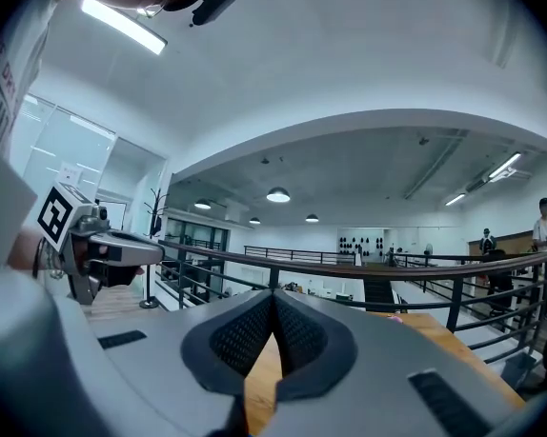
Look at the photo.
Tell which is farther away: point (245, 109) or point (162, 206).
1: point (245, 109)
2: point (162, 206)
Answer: 2
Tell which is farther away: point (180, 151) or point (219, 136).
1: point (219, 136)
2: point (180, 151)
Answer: 2
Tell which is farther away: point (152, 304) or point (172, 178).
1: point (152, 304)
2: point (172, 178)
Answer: 2
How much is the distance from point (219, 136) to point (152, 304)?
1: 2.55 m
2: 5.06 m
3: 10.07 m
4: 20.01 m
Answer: 1
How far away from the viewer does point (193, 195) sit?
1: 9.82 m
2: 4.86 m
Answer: 2
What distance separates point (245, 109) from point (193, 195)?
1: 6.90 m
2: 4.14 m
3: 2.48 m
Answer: 2
